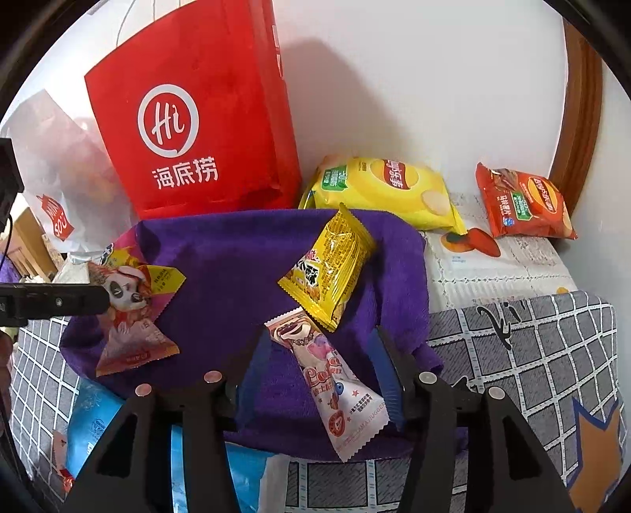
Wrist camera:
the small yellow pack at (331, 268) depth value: 0.178 m
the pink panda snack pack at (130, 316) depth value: 0.137 m
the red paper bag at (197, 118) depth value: 0.175 m
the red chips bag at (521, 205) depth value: 0.235 m
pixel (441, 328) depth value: 0.170 m
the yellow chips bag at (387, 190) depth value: 0.250 m
